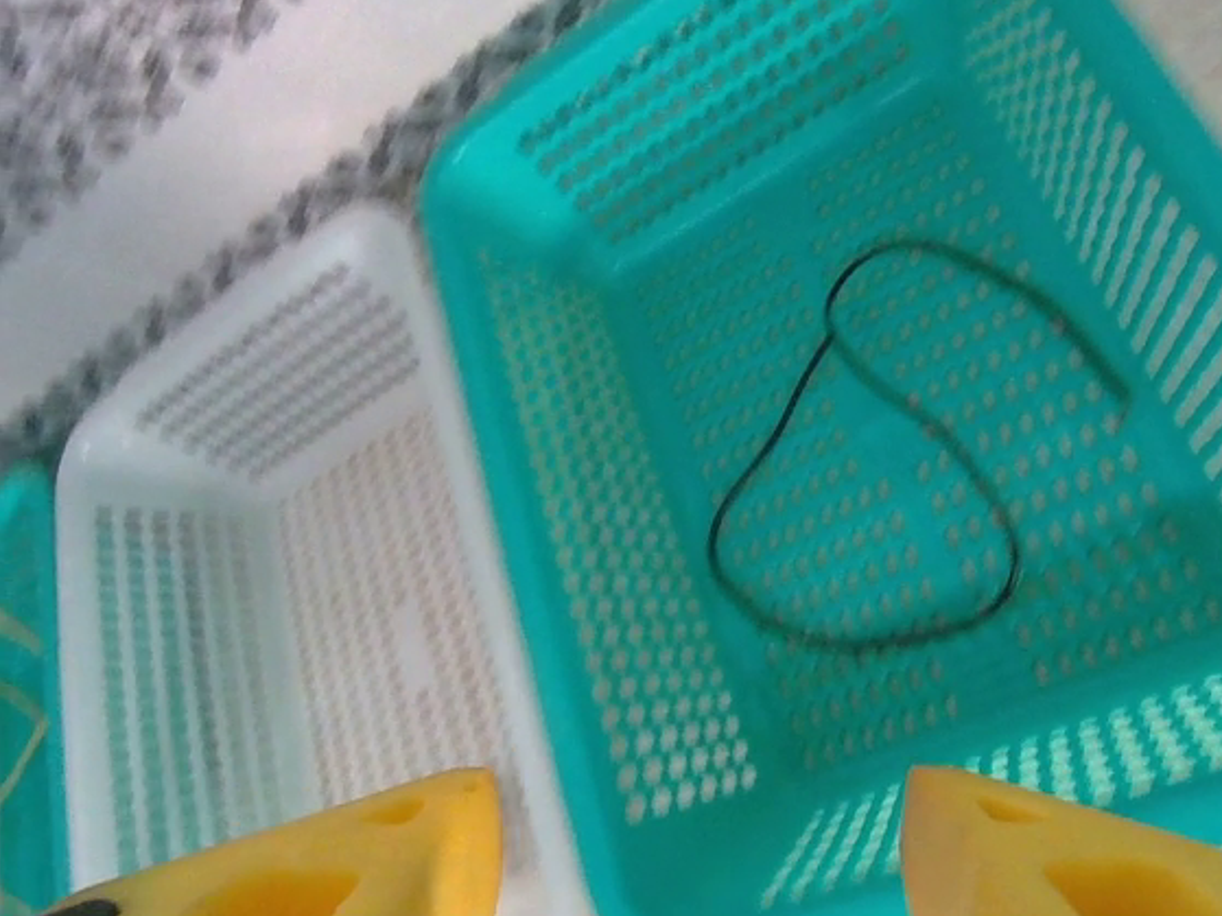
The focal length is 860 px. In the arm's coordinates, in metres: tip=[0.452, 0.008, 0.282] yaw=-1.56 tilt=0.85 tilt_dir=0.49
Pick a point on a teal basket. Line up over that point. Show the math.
Teal basket: pixel (1172, 420)
Going straight down, the gripper lands at: (1019, 752)
Offset right in the picture ≈ 0.064 m
Offset up in the picture ≈ 0.114 m
Picture right, in the arm's axes = (cos(yaw), sin(yaw)) = (cos(-1.56), sin(-1.56)) = (0.011, -1.000)
Picture up, in the arm's axes = (-sin(yaw), cos(yaw)) = (1.000, 0.011)
Move = offset right × picture right + offset up × picture up = 0.064 × (0.011, -1.000) + 0.114 × (1.000, 0.011) = (0.115, -0.063) m
New position = tip + move = (0.452, 0.008) + (0.115, -0.063) = (0.567, -0.055) m
Length of the move = √(0.115² + (-0.063)²) = 0.131 m
Lined up before moving (within 0.02 m)? 0.131 ≥ 0.02, so no
